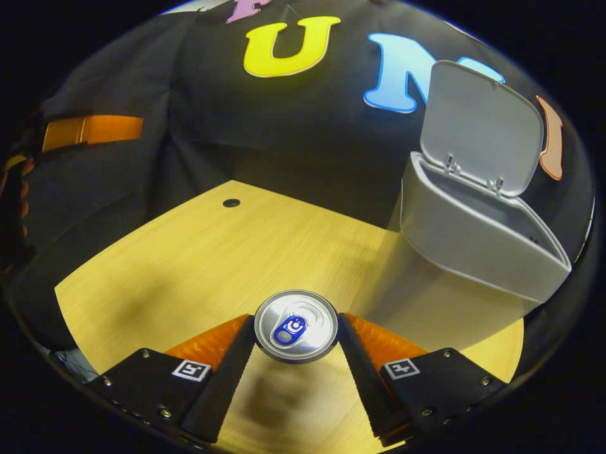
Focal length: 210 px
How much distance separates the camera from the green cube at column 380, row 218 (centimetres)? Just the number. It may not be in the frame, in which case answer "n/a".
n/a
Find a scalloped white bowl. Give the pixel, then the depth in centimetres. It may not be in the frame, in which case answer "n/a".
n/a
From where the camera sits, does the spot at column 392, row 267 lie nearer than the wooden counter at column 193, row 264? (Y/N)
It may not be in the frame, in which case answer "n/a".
Y
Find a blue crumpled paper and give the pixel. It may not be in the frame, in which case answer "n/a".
n/a
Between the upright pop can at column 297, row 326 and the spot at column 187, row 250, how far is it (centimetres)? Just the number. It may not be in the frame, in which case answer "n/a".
36.7
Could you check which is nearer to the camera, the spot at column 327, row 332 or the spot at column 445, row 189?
spot at column 327, row 332
